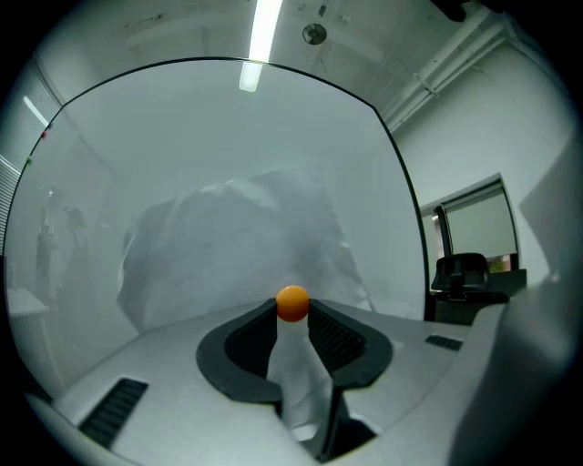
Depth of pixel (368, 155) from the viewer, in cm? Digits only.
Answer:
21.7
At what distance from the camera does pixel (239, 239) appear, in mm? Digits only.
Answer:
116
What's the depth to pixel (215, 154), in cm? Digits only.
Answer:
12.6
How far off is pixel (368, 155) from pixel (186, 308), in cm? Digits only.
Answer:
33.9
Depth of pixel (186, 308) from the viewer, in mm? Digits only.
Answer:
92
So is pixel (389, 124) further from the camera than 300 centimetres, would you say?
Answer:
No.
